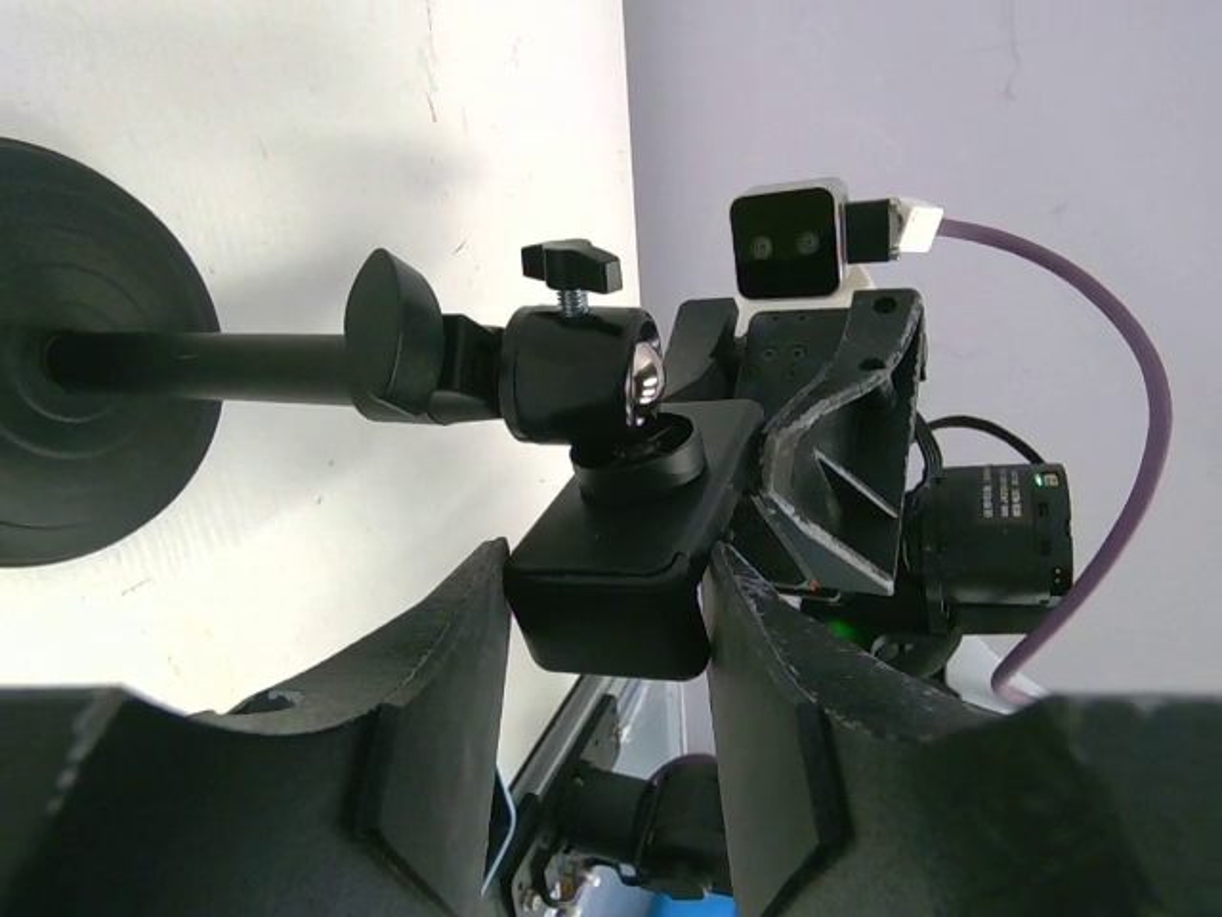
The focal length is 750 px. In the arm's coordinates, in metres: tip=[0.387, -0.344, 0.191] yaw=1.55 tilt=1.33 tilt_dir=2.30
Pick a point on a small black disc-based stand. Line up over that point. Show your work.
Small black disc-based stand: pixel (90, 463)
Where the gripper would land: (56, 504)
Gap right in the picture ≈ 0.010 m
Gap up in the picture ≈ 0.010 m
Picture right, in the arm's axes = (cos(yaw), sin(yaw)) = (cos(1.55), sin(1.55)) = (0.021, 1.000)
Picture up, in the arm's axes = (-sin(yaw), cos(yaw)) = (-1.000, 0.021)
Move = gap right * picture right + gap up * picture up = 0.010 * (0.021, 1.000) + 0.010 * (-1.000, 0.021) = (-0.010, 0.010) m
New position = tip + move = (0.387, -0.344) + (-0.010, 0.010) = (0.377, -0.334) m
Distance to move = sqrt((-0.010)^2 + 0.010^2) = 0.014 m
Lined up already (within 0.02 m)? 0.014 < 0.02, so yes
